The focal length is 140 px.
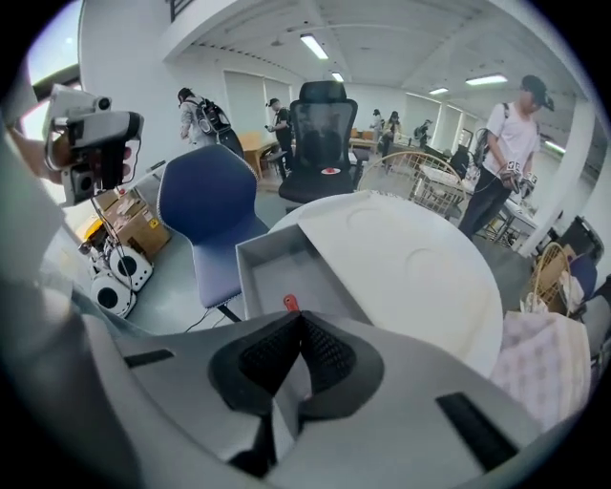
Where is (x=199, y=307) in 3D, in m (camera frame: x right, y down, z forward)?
(-0.743, 0.462, 0.837)

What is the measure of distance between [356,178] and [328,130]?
1.498ft

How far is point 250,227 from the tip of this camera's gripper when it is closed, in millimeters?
675

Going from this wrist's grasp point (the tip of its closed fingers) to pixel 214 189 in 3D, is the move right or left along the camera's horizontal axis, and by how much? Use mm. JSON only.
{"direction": "left", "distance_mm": 397}

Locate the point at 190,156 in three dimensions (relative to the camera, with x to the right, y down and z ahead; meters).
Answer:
(-0.485, -0.367, 0.466)

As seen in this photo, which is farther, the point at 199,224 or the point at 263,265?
the point at 199,224

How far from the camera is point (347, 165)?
3.576 ft

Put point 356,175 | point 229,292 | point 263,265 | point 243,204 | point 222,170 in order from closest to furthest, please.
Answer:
point 263,265
point 229,292
point 222,170
point 243,204
point 356,175

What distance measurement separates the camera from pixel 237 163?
0.58 meters

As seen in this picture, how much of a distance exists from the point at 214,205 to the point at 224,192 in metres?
0.08

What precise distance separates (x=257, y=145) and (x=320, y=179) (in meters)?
2.61

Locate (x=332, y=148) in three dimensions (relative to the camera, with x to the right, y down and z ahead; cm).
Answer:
(23.3, -76.0, 104.1)

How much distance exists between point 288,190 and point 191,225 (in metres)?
0.61

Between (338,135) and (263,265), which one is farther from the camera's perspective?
(338,135)

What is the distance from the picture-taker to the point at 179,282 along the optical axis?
96.5 cm

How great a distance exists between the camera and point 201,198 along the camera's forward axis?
0.55 meters

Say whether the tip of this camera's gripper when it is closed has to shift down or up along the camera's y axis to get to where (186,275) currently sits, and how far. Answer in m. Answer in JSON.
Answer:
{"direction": "down", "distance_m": 0.235}

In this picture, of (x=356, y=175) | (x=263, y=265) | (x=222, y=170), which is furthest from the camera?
(x=356, y=175)

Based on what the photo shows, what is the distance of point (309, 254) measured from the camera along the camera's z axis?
22.9cm

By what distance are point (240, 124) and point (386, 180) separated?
139.08 inches

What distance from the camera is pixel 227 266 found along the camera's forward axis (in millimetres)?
537

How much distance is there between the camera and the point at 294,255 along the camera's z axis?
232 millimetres

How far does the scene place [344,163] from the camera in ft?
3.57

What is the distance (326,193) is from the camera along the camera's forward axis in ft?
2.92

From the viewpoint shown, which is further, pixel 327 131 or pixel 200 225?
pixel 327 131

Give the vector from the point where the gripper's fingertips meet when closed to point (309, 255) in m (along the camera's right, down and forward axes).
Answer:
(0.016, -0.031, 0.121)

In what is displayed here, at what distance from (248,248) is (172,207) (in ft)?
1.89
